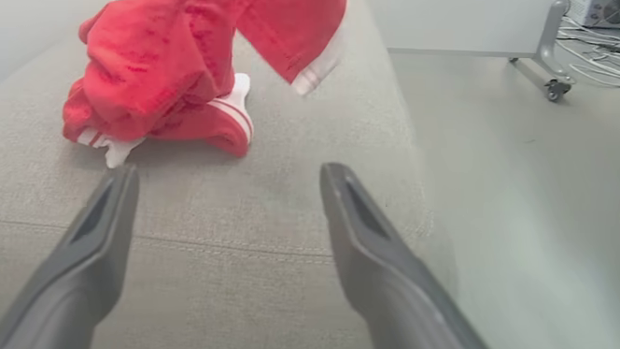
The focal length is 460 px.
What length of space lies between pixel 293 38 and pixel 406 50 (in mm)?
1260

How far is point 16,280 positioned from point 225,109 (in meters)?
0.221

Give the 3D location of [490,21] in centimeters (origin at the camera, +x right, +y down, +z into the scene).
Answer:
(52.8, -45.1, 140.2)

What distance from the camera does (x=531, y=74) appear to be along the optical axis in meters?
1.513

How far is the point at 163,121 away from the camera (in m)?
0.362

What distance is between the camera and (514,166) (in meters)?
1.092

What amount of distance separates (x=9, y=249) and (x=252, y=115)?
245mm

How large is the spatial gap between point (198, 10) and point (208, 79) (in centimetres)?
7.1

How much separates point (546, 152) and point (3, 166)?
3.709ft

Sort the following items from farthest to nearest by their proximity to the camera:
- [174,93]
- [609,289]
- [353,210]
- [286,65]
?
[609,289], [174,93], [286,65], [353,210]

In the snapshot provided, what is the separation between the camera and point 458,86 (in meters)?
1.449

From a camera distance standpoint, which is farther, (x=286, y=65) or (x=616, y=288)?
(x=616, y=288)

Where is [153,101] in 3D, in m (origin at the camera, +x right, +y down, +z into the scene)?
(-0.115, -0.054, 0.323)

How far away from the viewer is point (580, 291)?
79.2 centimetres

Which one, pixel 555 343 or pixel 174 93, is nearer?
pixel 174 93

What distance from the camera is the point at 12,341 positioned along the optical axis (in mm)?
59

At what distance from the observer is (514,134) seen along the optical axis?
3.973 ft

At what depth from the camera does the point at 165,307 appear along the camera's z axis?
345 mm

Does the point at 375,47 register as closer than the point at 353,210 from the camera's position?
No

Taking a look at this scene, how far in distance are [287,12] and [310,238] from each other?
168 millimetres

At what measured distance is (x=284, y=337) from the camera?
0.351 meters

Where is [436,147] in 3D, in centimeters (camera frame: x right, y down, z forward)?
(29.6, -6.7, 113.8)

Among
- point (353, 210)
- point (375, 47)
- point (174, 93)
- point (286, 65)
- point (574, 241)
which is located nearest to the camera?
point (353, 210)
